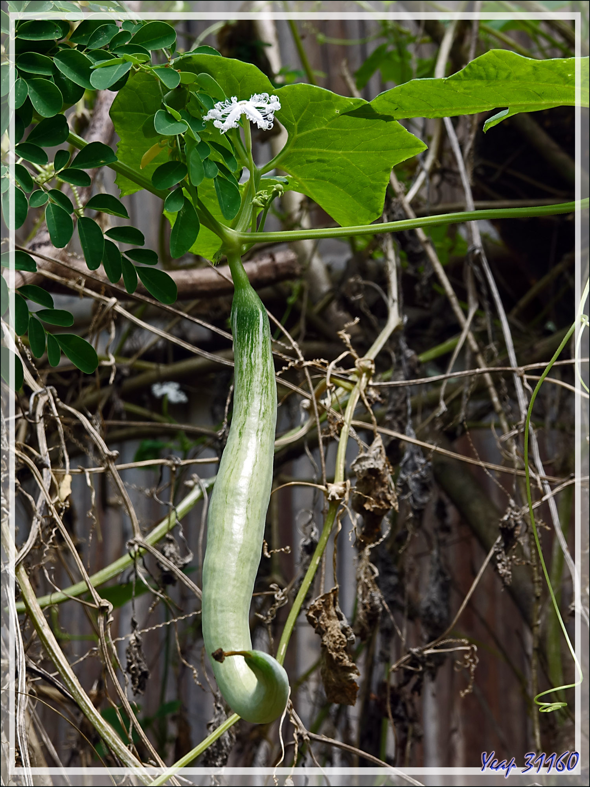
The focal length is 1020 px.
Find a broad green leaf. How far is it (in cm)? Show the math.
Location: (340, 152)
Endpoints: (281, 89), (383, 200)
Span in the image = sqrt((383 - 281)**2 + (200 - 89)**2) = 151 px
Actual span ~ 9.8 cm
Distance from the camera = focal length * actual span / span in the image = 1020 * 9.8 / 151 = 66.2 cm
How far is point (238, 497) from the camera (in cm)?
53.4
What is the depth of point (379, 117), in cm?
63.8
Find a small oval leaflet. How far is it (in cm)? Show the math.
Location: (91, 241)
Endpoints: (86, 216), (96, 268)
Span in the image = sqrt((96 - 86)**2 + (268 - 216)**2) = 53 px
Actual span ~ 3.3 cm
Distance from the camera = focal length * actual span / span in the image = 1020 * 3.3 / 53 = 63.5 cm
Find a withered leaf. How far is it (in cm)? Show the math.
Location: (335, 648)
Endpoints: (324, 593), (344, 703)
Span in the image = sqrt((344 - 324)**2 + (703 - 593)**2) = 112 px
Actual span ~ 8.3 cm
Distance from the camera = focal length * actual span / span in the image = 1020 * 8.3 / 112 = 75.6 cm
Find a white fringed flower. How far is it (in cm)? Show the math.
Location: (248, 108)
Endpoints: (203, 118), (280, 106)
Span in the image = sqrt((280 - 203)**2 + (118 - 106)**2) = 78 px
Actual span ~ 4.4 cm
Distance from the camera = focal length * actual span / span in the image = 1020 * 4.4 / 78 = 57.5 cm
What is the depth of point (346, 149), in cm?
66.3
